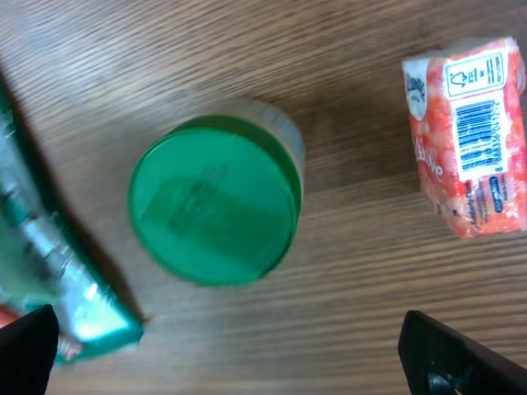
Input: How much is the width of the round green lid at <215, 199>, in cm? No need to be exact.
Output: approx. 6 cm
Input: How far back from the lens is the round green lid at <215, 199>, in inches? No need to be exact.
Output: approx. 5 in
